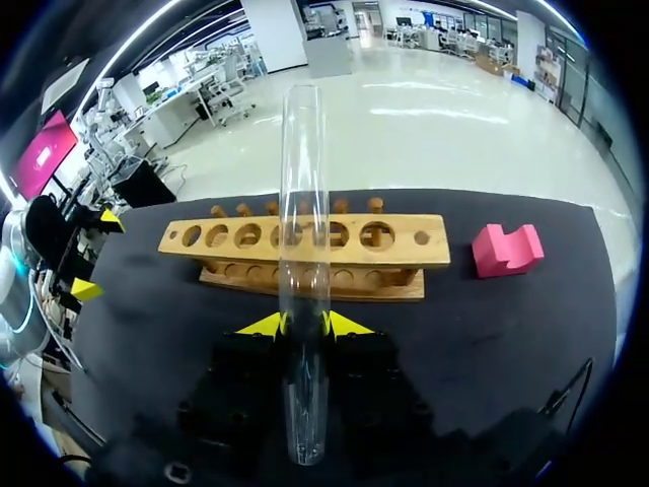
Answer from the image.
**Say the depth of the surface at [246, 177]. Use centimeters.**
169.6 cm

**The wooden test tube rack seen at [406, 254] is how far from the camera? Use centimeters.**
11.7 cm

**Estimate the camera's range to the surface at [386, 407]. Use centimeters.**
4.7 cm

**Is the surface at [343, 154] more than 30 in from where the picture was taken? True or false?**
true

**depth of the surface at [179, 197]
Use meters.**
1.804 m

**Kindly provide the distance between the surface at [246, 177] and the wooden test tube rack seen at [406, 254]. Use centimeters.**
176.0 cm

